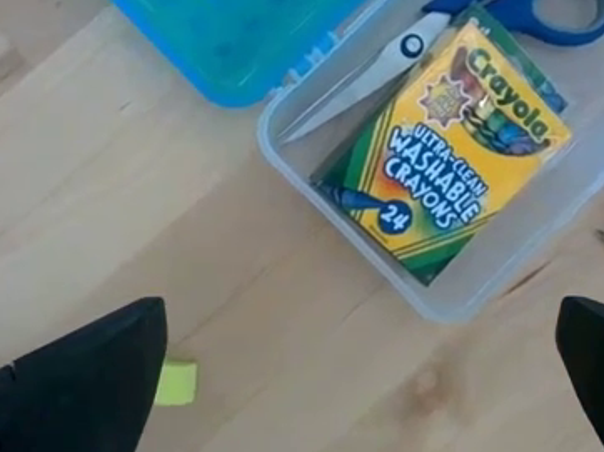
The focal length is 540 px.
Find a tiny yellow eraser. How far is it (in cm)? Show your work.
Pixel: (176, 384)
Edge pixels: (173, 405), (182, 361)
Span in the image = sqrt((182 - 173)^2 + (405 - 361)^2) = 45 px
Physical span ≈ 2.3 cm
Depth = focal length * physical span / span in the image = 540 * 2.3 / 45 = 27.6 cm
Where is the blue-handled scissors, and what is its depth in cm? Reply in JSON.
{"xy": [503, 10], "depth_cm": 26.4}
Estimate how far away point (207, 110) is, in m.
0.262
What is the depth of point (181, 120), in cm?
26.0
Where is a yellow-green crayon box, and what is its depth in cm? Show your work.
Pixel: (454, 137)
Edge pixels: (396, 93), (508, 203)
Span in the image = sqrt((508 - 396)^2 + (203 - 93)^2) = 157 px
Physical span ≈ 7.2 cm
Depth = focal length * physical span / span in the image = 540 * 7.2 / 157 = 24.8 cm
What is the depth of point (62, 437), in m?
0.071
